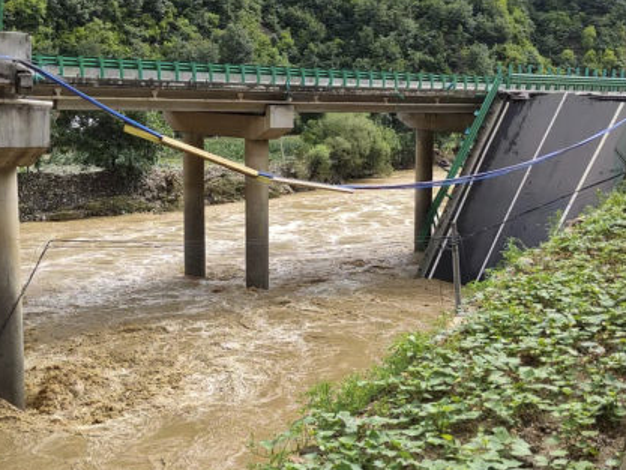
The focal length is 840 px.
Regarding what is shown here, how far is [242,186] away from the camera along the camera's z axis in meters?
43.6

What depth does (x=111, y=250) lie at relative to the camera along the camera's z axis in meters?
30.3

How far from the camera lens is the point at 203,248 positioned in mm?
25951

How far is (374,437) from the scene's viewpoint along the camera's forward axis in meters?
5.79

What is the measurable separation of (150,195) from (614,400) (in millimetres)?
37568

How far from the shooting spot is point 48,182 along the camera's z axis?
133ft

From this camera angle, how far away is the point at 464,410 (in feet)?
20.0

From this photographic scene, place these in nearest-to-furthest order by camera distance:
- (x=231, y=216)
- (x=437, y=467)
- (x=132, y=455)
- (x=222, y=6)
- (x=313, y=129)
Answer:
(x=437, y=467), (x=132, y=455), (x=231, y=216), (x=313, y=129), (x=222, y=6)

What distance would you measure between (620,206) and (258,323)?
30.0 feet

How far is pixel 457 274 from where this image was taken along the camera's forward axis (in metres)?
13.4

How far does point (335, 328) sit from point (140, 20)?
170ft

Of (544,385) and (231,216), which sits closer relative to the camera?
(544,385)

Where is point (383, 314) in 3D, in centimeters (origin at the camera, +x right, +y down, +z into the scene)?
(180, 203, 2153)

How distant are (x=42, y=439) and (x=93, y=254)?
1716cm

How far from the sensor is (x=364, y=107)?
27527 millimetres

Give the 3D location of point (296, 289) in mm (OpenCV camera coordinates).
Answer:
(-481, 1577, 24636)

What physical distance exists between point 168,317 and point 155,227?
15.4 meters

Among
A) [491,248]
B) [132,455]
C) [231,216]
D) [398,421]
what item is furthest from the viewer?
[231,216]

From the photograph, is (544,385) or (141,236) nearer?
(544,385)

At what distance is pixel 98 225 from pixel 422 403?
31.9 m

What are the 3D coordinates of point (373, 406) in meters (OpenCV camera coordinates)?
(0.49, 1.40, 6.90)

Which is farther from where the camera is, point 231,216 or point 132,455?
point 231,216

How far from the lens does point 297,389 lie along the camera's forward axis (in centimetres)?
1537
